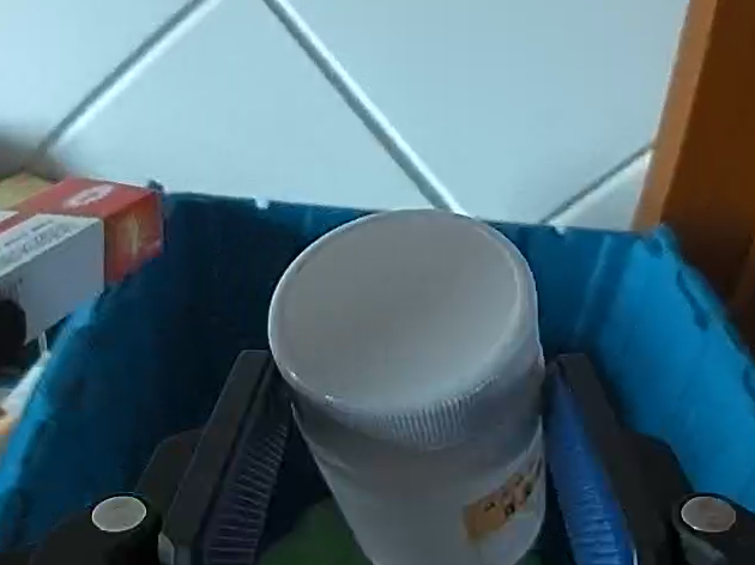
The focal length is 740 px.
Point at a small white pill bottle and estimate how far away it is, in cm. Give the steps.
Position in the image: (406, 353)
Edges: (296, 414), (541, 388)
Size in the image = sqrt((541 - 296)**2 + (414 - 388)**2) = 246 px
True size ~ 3.8 cm
Distance = focal length * true size / size in the image = 740 * 3.8 / 246 = 11.4 cm
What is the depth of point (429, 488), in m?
0.11
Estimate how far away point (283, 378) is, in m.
0.11
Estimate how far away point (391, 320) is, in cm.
11.0
